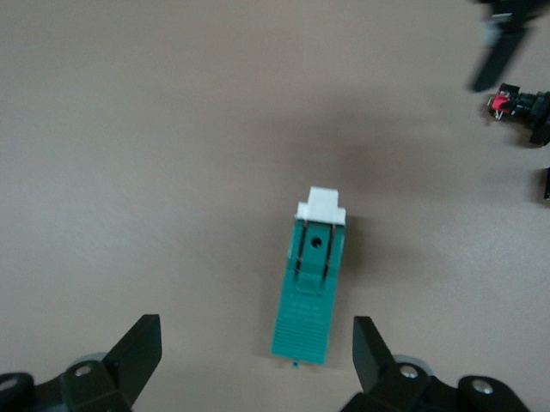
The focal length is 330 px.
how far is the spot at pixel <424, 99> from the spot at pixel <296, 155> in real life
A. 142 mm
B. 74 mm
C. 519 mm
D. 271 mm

A

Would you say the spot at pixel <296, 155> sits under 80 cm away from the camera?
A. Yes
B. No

A

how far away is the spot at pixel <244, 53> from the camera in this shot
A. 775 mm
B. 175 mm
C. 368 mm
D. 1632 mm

C

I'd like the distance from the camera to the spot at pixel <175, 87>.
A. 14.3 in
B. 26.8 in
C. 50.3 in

A

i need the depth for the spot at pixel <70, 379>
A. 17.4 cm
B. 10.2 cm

B

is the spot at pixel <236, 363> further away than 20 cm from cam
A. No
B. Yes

B

